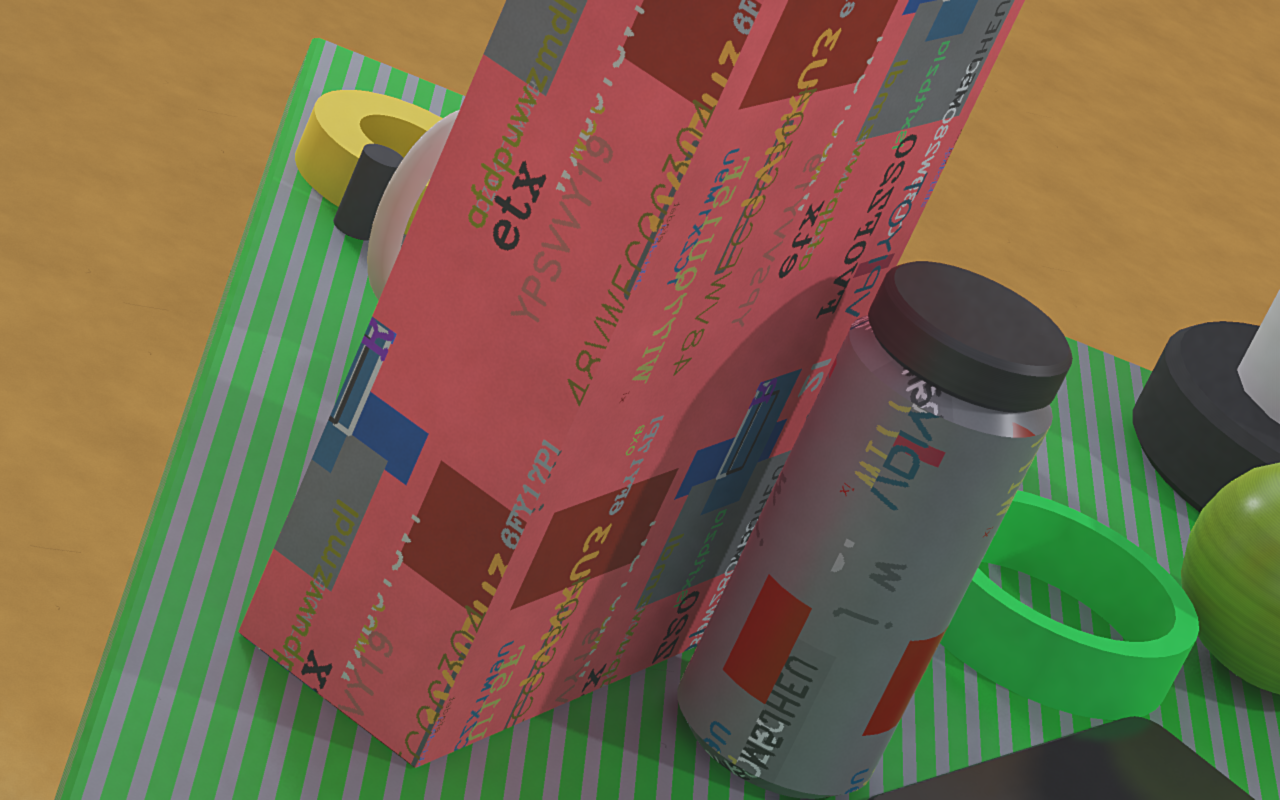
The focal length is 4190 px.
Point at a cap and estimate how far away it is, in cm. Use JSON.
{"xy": [366, 190], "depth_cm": 136.3}
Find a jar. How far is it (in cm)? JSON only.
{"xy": [874, 530], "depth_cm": 112.4}
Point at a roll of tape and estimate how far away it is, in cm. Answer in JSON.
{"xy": [1059, 649], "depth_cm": 127.0}
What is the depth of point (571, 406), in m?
1.055
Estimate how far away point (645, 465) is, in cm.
111.1
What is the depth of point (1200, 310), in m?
3.471
